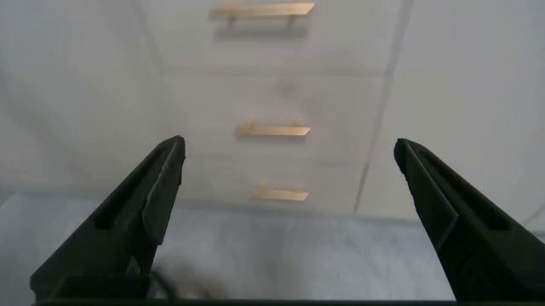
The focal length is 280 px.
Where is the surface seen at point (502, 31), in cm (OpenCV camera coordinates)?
(32.6, -17.0, 38.9)

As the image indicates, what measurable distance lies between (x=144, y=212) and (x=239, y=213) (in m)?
0.81

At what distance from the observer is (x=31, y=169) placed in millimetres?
886

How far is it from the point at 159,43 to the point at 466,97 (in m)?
0.53

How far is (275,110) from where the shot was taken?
1.801 ft

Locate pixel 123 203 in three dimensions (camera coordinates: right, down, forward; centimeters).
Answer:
(-4.7, 1.6, 8.9)

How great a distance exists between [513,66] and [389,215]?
48.7 centimetres

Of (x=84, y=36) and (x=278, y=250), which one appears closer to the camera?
(x=84, y=36)

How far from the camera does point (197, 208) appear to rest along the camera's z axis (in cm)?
90.2

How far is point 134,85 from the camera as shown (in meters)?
0.55

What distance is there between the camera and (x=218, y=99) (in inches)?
21.46

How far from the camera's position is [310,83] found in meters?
0.49

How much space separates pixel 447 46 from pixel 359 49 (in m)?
0.13

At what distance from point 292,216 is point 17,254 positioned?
0.87 metres

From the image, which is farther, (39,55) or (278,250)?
(278,250)

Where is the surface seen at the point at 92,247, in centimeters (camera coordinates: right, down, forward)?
(-4.7, 2.5, 7.3)

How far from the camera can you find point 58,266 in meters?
0.07

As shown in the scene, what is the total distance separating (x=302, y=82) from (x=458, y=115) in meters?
0.29

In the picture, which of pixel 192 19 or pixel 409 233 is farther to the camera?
pixel 409 233

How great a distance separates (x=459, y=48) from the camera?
413 mm

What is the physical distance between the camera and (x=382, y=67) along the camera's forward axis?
45.2cm
